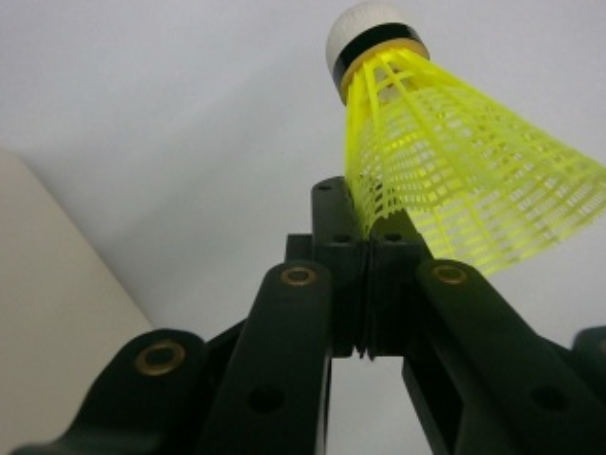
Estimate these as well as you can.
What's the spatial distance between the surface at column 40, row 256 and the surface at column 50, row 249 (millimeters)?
13 mm

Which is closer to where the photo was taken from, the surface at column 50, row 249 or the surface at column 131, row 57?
the surface at column 50, row 249

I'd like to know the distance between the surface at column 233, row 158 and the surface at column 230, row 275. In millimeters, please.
64 mm

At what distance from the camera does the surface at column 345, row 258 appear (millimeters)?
85 mm

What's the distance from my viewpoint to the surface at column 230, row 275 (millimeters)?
223 mm

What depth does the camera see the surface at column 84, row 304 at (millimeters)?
166 mm

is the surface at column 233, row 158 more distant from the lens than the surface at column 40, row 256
yep

